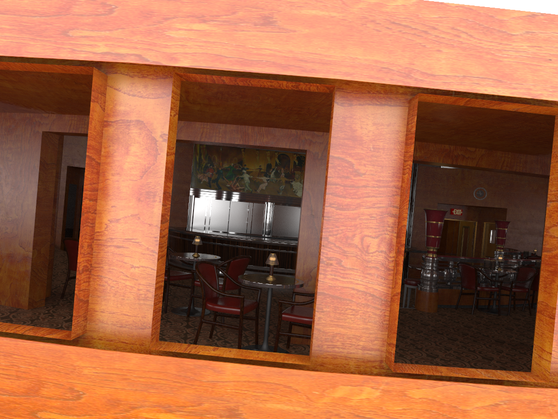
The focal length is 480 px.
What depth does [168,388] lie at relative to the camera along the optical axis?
245cm

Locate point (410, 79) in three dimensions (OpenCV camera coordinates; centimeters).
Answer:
(66, -68, 242)

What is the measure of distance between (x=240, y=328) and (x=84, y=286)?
6.82 feet

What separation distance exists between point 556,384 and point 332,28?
7.57ft

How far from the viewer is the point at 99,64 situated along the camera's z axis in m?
2.69

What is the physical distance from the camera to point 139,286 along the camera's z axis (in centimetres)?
268

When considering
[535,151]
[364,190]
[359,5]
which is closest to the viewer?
[359,5]

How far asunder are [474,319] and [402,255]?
5.51 metres

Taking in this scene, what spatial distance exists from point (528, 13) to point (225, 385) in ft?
7.93

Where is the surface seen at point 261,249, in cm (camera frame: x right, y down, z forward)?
(-42, 81, 1181)

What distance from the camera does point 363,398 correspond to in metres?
2.44

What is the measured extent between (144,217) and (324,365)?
128cm

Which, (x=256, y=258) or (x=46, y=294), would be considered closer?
(x=46, y=294)

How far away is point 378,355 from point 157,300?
4.06 ft

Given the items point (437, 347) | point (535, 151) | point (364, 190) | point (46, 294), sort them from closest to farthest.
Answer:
point (364, 190) → point (535, 151) → point (437, 347) → point (46, 294)

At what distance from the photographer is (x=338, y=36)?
2.40 m

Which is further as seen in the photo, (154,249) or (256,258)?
(256,258)

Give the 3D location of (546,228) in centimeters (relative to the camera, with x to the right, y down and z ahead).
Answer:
(148, 7, 268)

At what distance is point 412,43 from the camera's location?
241cm

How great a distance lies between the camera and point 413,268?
9.03 meters

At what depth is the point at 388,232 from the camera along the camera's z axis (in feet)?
8.66

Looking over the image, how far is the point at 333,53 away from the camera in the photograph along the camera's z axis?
2.40 m

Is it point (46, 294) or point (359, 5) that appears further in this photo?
point (46, 294)
